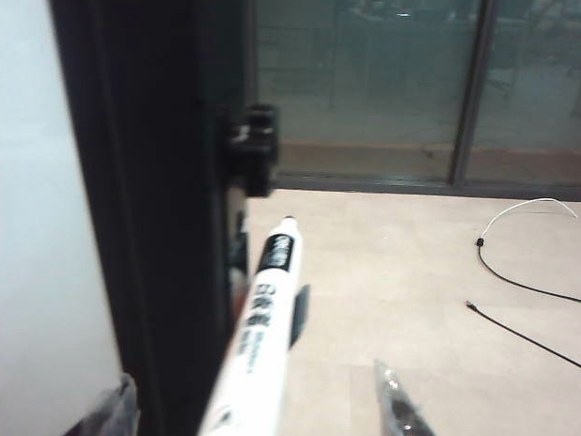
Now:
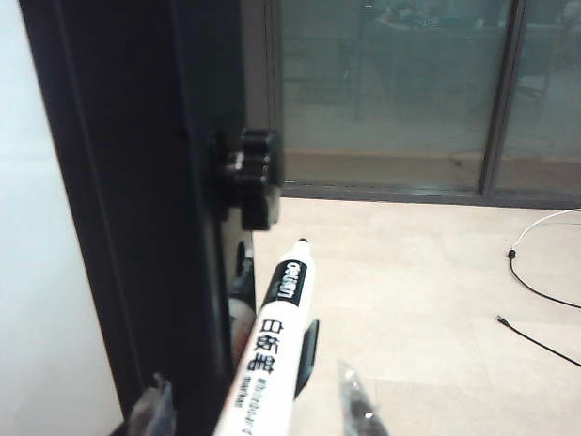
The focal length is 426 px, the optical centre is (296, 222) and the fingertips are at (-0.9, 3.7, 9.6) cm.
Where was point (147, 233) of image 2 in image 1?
[160, 199]
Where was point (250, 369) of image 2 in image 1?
[249, 324]
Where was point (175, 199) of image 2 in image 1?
[188, 166]
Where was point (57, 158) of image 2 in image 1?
[77, 143]
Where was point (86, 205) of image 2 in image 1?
[104, 182]
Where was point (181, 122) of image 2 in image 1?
[198, 94]
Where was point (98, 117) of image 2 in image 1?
[122, 94]
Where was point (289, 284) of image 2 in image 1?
[279, 254]
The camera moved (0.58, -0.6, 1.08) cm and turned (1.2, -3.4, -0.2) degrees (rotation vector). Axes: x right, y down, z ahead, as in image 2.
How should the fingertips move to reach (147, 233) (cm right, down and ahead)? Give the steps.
Match in image 1: (160, 199)
Lens distortion: small
Without the rotation = (160, 199) rotated by (-1.2, 3.4, 0.2) degrees = (188, 208)
Shift in x = 188 - 147 = 41 px
Pixels from centre = 188 - 296 = -108 px
Depth = (focal length · move right - pixels from centre · move ahead) / shift = (426 · 0.58 - (-108) · 1.08) / 41 = (247.08 - (-116.64)) / 41 = 363.72 / 41 = 8.9 cm
Right of the camera = (x - centre x) · depth / focal length = (147 - 296) · 8.9 / 426 = -3.1 cm
Down from the camera = (y - centre y) · depth / focal length = (233 - 222) · 8.9 / 426 = 0.2 cm
Offset = (right, down, depth) - fingertips = (-3.1, 0.2, 8.9) - (-0.9, 3.7, 9.6) = (-2.2, -3.5, -0.7) cm
Would closing now pinch that exact spot? no
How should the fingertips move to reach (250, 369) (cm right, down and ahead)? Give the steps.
Match in image 1: (249, 324)
Lens distortion: small
Without the rotation = (249, 324) rotated by (-1.2, 3.4, 0.2) degrees = (274, 333)
Shift in y = 333 - 369 = -36 px
Pixels from centre = 333 - 222 = 111 px
Depth = (focal length · move down - pixels from centre · move ahead) / shift = (426 · (-0.6) - 111 · 1.08) / (-36) = (-255.6 - 119.88) / (-36) = -375.48 / (-36) = 10.4 cm
Right of the camera = (x - centre x) · depth / focal length = (250 - 296) · 10.4 / 426 = -1.1 cm
Down from the camera = (y - centre y) · depth / focal length = (369 - 222) · 10.4 / 426 = 3.6 cm
Offset = (right, down, depth) - fingertips = (-1.1, 3.6, 10.4) - (-0.9, 3.7, 9.6) = (-0.2, -0.1, 0.8) cm
Would closing now pinch that exact spot? maybe
